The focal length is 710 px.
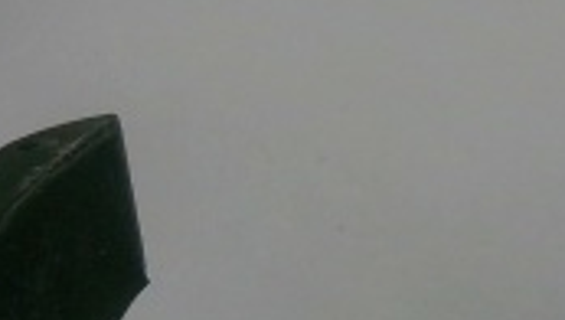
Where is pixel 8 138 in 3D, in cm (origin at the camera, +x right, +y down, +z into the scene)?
(-8.8, -0.7, 26.1)

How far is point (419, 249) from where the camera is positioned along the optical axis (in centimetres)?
19.1

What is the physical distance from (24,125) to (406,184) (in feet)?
0.442

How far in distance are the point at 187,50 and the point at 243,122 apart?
5.8cm

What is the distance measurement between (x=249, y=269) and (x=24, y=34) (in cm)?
17.6

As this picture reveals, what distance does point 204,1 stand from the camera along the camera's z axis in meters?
0.328

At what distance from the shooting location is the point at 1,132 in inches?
10.38

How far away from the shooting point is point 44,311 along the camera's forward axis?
7.7cm

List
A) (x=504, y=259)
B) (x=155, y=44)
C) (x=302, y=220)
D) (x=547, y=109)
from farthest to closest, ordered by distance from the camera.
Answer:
(x=155, y=44)
(x=547, y=109)
(x=302, y=220)
(x=504, y=259)

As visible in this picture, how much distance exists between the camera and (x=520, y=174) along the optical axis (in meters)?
0.209

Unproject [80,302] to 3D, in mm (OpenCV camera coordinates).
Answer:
(-21, 15, 84)

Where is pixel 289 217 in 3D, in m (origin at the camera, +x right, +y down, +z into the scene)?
(0.003, 0.016, 0.210)

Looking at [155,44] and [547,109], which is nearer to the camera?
[547,109]

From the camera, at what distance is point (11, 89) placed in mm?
285

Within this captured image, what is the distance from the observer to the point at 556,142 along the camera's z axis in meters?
0.218

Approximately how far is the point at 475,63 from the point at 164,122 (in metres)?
0.114

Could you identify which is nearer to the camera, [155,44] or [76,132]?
[76,132]

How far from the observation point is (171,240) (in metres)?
0.210

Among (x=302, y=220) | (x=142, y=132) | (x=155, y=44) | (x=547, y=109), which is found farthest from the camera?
(x=155, y=44)

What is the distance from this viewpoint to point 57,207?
0.080m

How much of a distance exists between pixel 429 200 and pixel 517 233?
29 millimetres

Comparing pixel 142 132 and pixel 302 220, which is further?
pixel 142 132

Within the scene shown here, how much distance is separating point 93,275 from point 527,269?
4.98 inches
